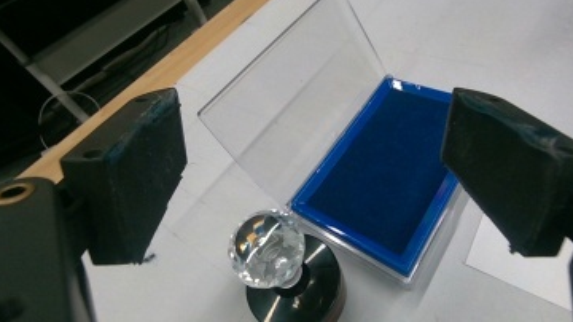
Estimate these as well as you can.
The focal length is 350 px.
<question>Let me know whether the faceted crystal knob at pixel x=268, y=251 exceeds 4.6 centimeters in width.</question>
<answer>No</answer>
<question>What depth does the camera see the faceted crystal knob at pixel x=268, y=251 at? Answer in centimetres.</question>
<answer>14.6</answer>
